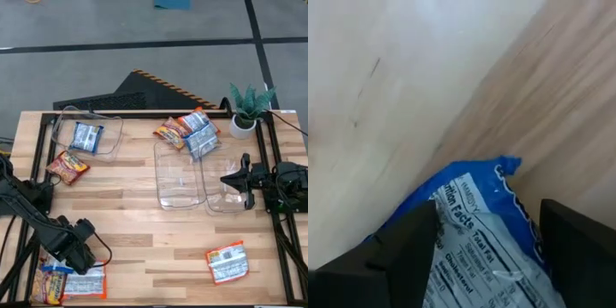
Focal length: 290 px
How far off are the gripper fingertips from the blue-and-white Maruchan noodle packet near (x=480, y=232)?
~1.6 centimetres.
